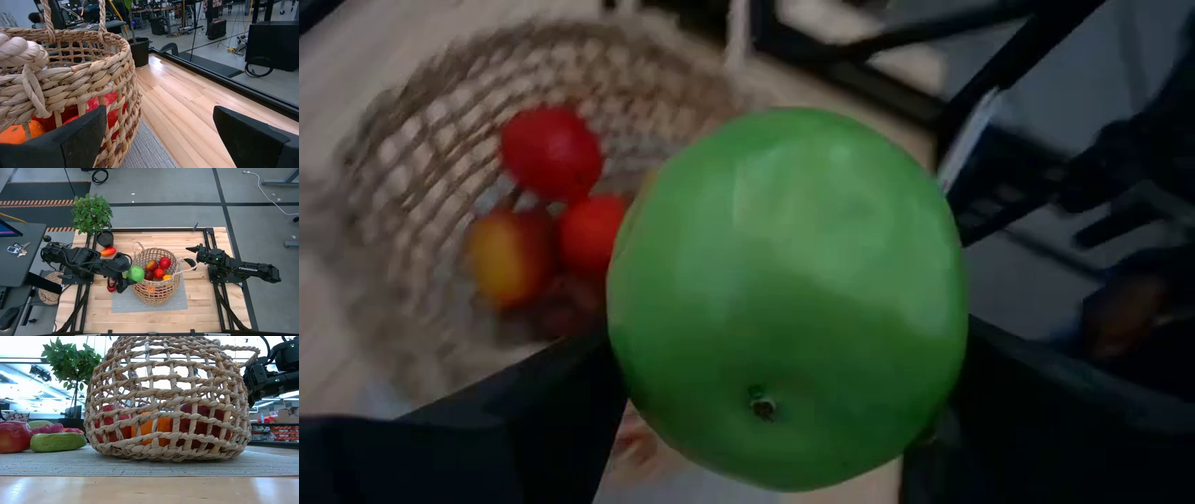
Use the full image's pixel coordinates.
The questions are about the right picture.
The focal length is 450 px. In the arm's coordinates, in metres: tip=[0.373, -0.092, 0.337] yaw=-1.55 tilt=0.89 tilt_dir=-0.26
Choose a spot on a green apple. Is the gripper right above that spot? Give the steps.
Green apple: pixel (786, 297)
Going straight down, the gripper lands at: (792, 335)
Error right in the image ≈ -0.016 m
Error up in the image ≈ -0.008 m (measured in the arm's xy plane; from this camera angle, the point appears above the landing spot)
Image right, in the arm's axes = (cos(yaw), sin(yaw)) = (cos(-1.55), sin(-1.55)) = (0.021, -1.000)
Image up, in the arm's axes = (-sin(yaw), cos(yaw)) = (1.000, 0.021)
Move = error right × image right + error up × image up = -0.016 × (0.021, -1.000) + (-0.008) × (1.000, 0.021) = (-0.008, 0.016) m
New position = tip + move = (0.373, -0.092) + (-0.008, 0.016) = (0.365, -0.076) m
Length of the move = √((-0.008)² + 0.016²) = 0.018 m
Lined up (within 0.02 m)? 0.018 < 0.02, so yes
